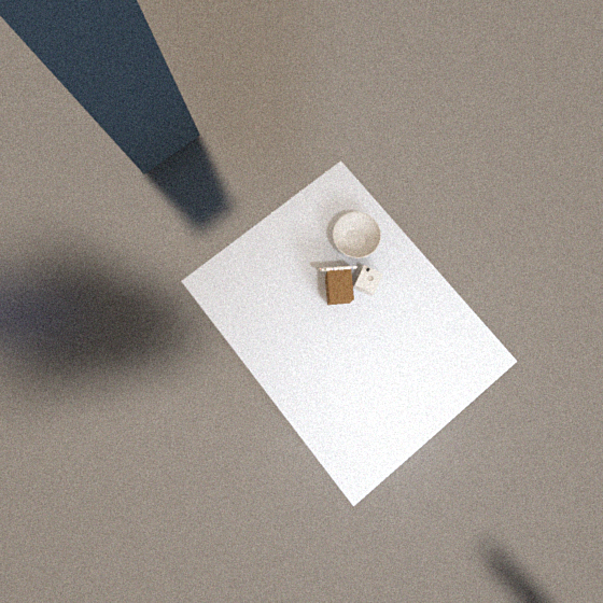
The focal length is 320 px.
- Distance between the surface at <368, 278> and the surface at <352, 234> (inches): 7.0
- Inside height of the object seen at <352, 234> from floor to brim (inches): 1.9
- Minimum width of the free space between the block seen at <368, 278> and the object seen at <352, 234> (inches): 1.0
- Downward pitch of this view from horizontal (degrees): 82
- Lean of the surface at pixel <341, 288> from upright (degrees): 90
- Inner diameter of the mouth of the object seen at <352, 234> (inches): 6.2
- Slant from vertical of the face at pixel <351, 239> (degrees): 89
